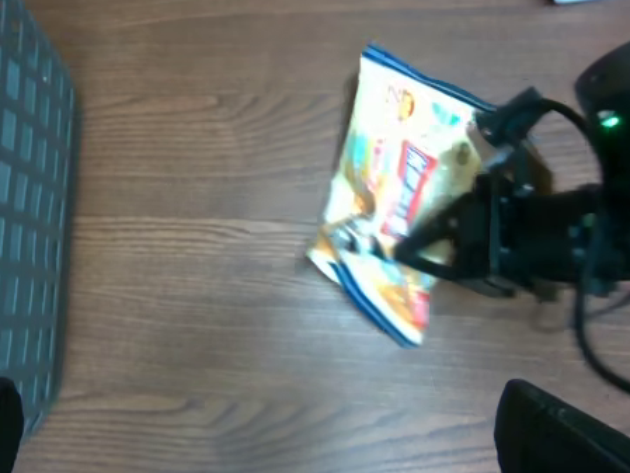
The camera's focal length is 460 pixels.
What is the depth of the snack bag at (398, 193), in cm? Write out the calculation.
True size: about 21.7 cm
Opposite edges: (365, 314), (430, 78)
Size in pixels = sqrt((430 - 365)^2 + (314 - 78)^2) = 245 px
Distance from the camera = focal length * true size / size in pixels = 460 * 21.7 / 245 = 40.7 cm
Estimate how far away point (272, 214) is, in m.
0.420
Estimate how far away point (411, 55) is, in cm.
43.1
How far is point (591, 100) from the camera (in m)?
0.207
